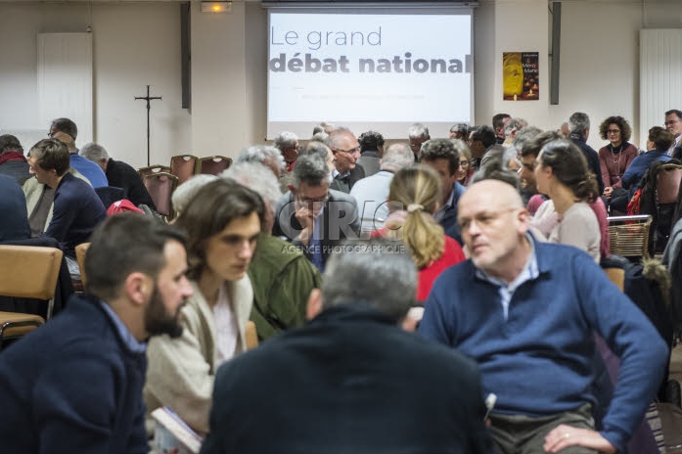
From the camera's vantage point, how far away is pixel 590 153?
13050mm

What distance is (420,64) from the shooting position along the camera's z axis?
77.4 feet

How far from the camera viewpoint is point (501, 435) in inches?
184

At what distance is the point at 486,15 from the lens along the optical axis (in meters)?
23.7

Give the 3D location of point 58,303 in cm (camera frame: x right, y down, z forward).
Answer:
(-149, 41, 908)

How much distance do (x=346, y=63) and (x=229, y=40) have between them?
1.63 m

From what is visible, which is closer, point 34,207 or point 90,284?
point 90,284

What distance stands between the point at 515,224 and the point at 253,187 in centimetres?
203

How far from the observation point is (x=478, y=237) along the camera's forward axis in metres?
4.82

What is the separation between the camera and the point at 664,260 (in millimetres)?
9425

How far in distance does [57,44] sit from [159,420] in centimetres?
2043

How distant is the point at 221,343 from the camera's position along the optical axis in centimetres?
498

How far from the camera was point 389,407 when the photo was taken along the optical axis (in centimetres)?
283

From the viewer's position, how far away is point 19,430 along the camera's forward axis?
3.51 meters

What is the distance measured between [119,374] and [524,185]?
18.8 ft

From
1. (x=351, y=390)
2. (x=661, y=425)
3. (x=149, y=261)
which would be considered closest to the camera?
(x=351, y=390)

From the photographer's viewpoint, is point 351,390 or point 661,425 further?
point 661,425

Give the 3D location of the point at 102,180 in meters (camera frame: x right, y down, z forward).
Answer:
(-1.82, -0.35, 13.14)

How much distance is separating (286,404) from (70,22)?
22.0m

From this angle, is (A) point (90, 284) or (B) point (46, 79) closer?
(A) point (90, 284)

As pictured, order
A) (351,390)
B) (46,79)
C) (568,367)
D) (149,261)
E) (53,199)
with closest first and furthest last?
(351,390), (149,261), (568,367), (53,199), (46,79)

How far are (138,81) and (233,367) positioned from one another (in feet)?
71.1

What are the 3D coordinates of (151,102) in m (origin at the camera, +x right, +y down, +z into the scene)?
(-2.69, -1.77, 24.42)
